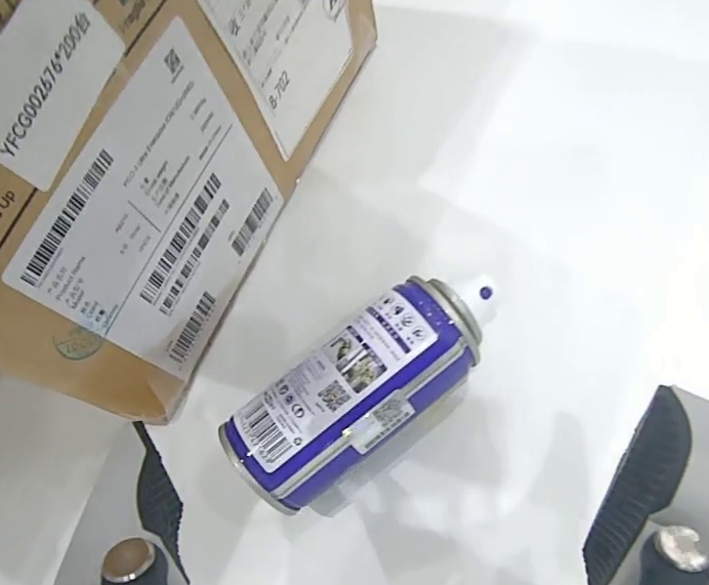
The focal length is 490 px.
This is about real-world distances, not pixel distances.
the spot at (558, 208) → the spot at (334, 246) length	10.6 centimeters
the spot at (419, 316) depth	17.4 centimeters
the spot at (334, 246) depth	24.7 centimeters
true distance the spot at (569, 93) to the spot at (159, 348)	22.6 centimeters
